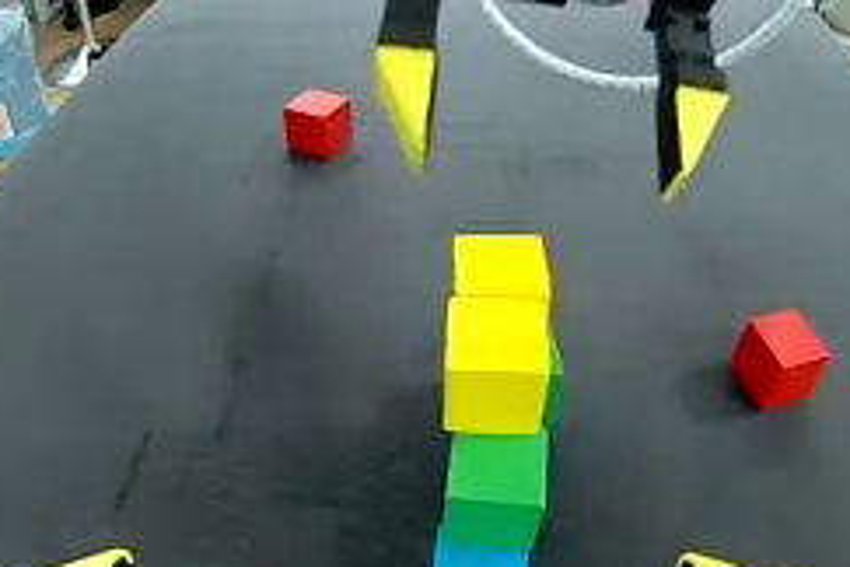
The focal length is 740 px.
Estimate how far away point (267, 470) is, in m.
0.29
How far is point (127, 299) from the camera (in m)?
0.36
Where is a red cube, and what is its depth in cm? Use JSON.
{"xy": [781, 358], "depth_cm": 28.5}
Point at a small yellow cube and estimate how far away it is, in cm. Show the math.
Location: (494, 264)
Opposite edges: (456, 269), (547, 269)
Apparent size = 547 - 456 = 91 px
Actual size ~ 3.0 cm
Distance from the camera = focal length * actual size / apparent size = 740 * 3.0 / 91 = 24.4 cm
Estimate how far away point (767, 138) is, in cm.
47.1
